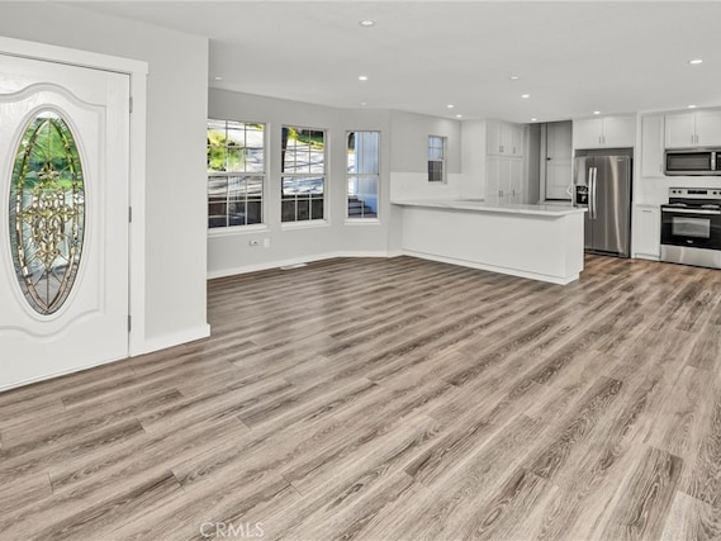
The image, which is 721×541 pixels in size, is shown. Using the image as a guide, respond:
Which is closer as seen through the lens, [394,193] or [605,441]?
[605,441]

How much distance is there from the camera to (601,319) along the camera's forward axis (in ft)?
14.8

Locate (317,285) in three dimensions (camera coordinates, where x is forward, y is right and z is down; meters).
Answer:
(5.95, -0.53, 0.19)

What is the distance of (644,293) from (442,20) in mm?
3964

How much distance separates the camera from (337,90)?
6177 mm

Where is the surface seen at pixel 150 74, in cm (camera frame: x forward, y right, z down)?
(346, -149, -140)

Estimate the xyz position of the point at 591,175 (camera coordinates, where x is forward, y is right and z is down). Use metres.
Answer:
(8.19, 3.93, -1.62)

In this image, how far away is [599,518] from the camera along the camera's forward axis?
1833 mm

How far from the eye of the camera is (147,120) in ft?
11.4

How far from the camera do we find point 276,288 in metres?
5.85

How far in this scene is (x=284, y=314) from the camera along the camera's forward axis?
4.69 meters

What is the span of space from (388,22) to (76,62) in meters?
2.11

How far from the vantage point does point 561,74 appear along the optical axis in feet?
16.6

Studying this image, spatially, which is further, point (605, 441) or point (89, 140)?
point (89, 140)

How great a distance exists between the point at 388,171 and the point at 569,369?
5214mm

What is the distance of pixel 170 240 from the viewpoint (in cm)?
370

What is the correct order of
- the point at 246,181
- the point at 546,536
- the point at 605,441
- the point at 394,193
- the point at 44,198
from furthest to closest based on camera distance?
the point at 394,193, the point at 246,181, the point at 44,198, the point at 605,441, the point at 546,536

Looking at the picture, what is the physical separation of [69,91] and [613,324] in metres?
4.62

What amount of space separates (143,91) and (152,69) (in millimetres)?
208

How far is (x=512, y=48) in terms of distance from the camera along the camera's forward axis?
4138 mm

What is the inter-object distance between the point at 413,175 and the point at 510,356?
525 centimetres

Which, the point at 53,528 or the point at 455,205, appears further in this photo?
the point at 455,205

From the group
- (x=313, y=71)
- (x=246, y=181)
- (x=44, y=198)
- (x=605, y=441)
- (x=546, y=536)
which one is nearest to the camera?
(x=546, y=536)
